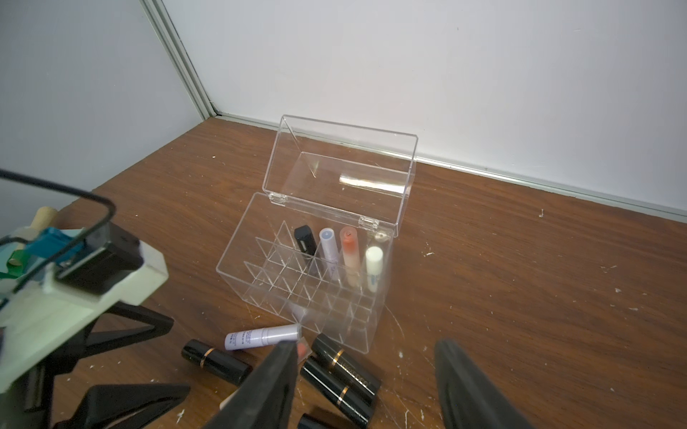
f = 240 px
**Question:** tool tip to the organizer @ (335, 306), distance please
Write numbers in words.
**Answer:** Twenty-two centimetres.

